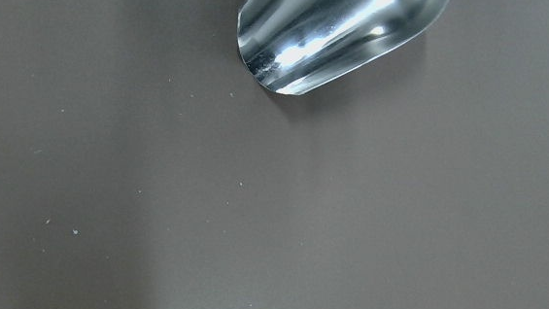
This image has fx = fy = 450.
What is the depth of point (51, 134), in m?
0.306
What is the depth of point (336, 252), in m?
0.328
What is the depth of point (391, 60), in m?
0.325
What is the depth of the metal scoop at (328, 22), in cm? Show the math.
Physical size ≈ 12.7 cm
Edges: (237, 22), (432, 22)
Size in the image = 432 - 237 = 195 px
Depth = focal length × physical size / size in the image = 450 × 12.7 / 195 = 29.3 cm
